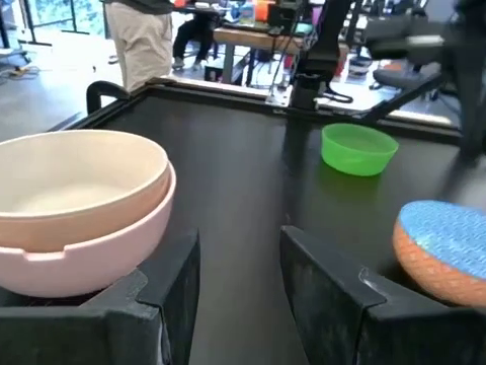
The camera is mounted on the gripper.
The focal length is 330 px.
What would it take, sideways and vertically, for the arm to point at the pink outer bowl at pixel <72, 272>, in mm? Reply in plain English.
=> About 104 millimetres left and 77 millimetres down.
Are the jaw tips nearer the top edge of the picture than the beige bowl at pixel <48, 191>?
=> No.
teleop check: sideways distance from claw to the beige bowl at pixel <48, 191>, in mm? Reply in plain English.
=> It's 177 millimetres left.
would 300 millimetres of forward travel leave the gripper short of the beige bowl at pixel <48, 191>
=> No.
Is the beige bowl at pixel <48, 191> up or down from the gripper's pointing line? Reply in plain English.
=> Go down.
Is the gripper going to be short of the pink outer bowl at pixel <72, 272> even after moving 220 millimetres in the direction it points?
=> No.
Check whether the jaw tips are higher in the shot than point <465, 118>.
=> No.
